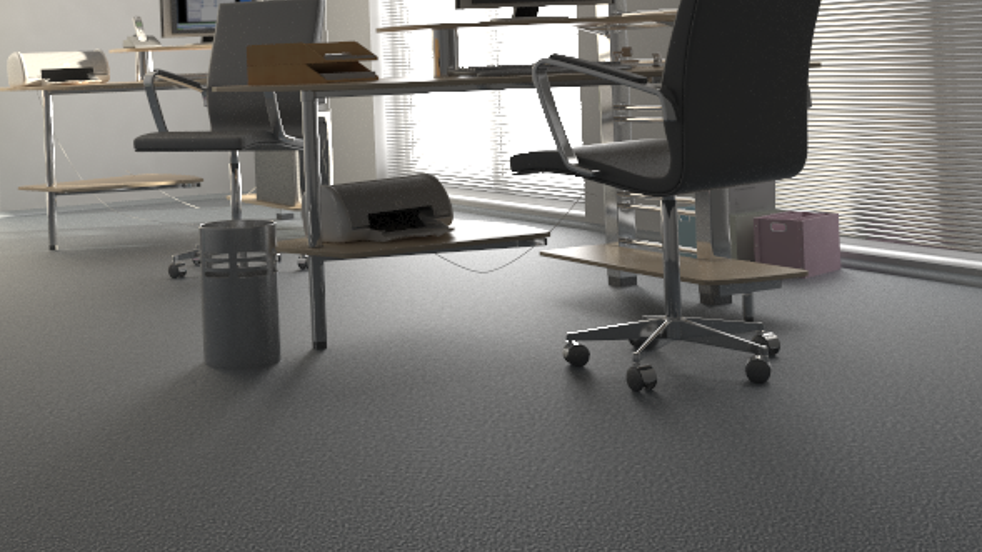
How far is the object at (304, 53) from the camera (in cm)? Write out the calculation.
Edges: (246, 55), (370, 51)
True size ≈ 35.7 cm
Apparent size = √((370 - 246)² + (55 - 51)²) = 124 px
Focal length ≈ 1480 px
Depth = focal length · true size / apparent size = 1480 · 35.7 / 124 = 426.1 cm
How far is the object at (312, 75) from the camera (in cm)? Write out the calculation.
Edges: (249, 79), (374, 71)
True size ≈ 36.4 cm
Apparent size = √((374 - 249)² + (79 - 71)²) = 125 px
Depth = focal length · true size / apparent size = 1480 · 36.4 / 125 = 431.0 cm
